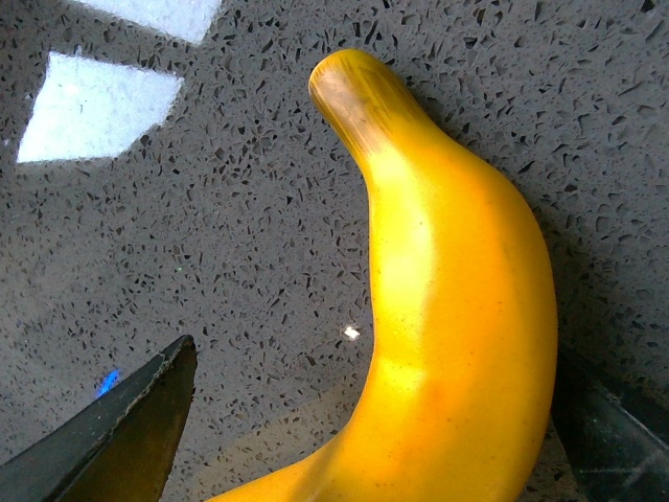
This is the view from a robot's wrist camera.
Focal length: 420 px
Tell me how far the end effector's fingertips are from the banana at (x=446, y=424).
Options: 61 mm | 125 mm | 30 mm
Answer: 30 mm
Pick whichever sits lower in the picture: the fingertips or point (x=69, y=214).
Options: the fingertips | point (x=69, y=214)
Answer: the fingertips
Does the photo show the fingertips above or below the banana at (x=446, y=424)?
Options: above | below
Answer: above
